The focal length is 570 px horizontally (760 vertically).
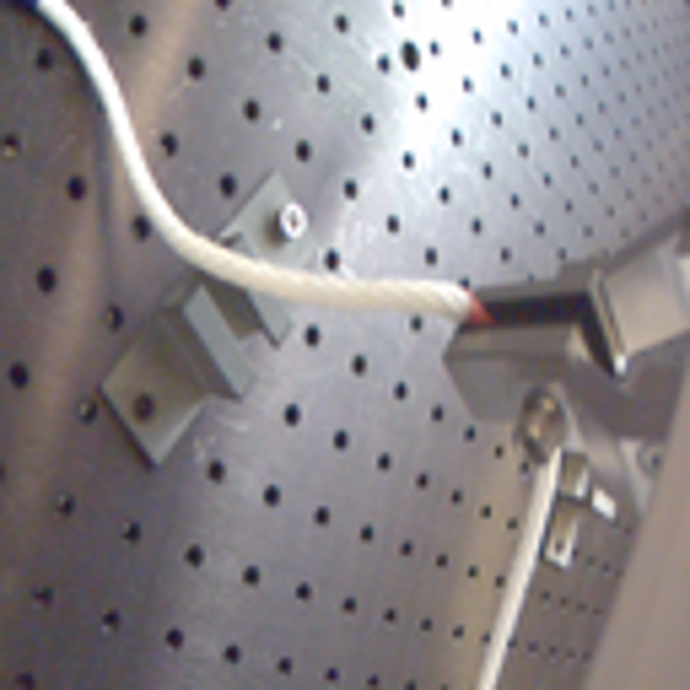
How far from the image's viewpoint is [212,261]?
15.2 cm

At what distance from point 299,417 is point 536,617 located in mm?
195

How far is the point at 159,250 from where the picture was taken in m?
0.184

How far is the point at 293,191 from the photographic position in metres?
0.215

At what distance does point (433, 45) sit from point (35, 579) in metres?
0.244

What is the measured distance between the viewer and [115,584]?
17.6cm

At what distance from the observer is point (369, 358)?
238 mm

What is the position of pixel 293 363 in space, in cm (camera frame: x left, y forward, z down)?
(2.2, 21.7, 0.4)

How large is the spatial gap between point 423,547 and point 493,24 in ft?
0.687

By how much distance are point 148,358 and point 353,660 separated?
135 mm

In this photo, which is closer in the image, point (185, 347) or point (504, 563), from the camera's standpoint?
point (185, 347)

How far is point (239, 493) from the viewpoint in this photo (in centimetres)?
20.4

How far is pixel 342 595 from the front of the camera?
232mm

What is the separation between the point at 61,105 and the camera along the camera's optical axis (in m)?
0.162

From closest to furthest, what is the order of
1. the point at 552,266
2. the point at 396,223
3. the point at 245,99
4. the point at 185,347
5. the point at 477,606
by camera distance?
the point at 185,347, the point at 245,99, the point at 396,223, the point at 477,606, the point at 552,266

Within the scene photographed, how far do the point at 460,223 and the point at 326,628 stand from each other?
154 mm

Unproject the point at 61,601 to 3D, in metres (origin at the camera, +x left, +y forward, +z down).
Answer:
(0.096, 0.165, 0.063)

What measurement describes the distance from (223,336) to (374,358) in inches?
3.39

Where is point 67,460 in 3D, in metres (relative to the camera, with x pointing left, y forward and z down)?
(0.091, 0.167, 0.027)

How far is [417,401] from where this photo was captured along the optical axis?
254 millimetres

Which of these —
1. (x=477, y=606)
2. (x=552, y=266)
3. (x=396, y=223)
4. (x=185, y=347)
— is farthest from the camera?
(x=552, y=266)

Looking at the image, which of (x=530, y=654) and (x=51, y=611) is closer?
(x=51, y=611)

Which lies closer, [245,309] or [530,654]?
[245,309]
